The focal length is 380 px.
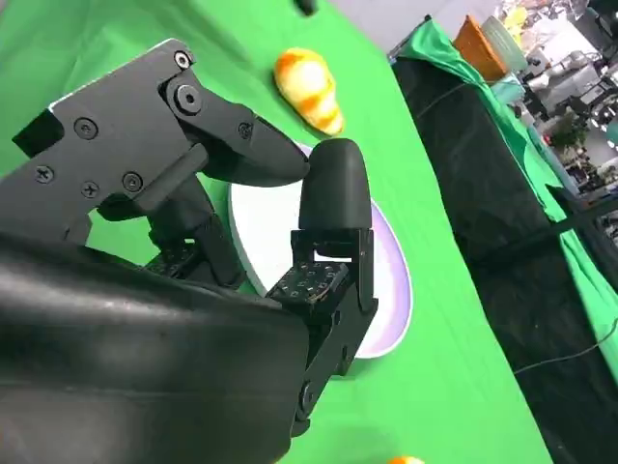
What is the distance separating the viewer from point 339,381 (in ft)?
0.802

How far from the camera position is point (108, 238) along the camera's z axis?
0.672ft

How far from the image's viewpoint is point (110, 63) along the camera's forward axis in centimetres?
25.2

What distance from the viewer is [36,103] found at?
204 mm

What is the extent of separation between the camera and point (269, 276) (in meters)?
0.239

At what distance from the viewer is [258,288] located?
0.227 m
